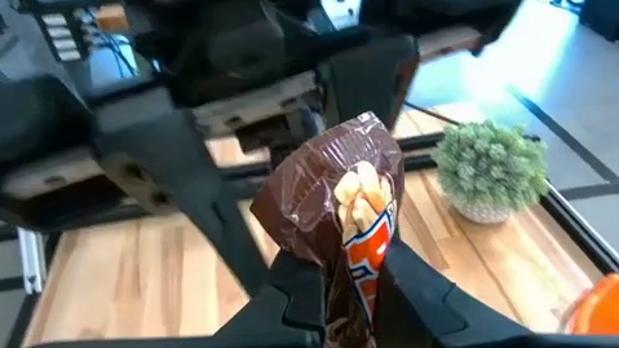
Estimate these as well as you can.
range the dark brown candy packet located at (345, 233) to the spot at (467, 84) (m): 2.8
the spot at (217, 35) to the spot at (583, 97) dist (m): 2.9
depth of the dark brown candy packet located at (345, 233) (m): 0.1
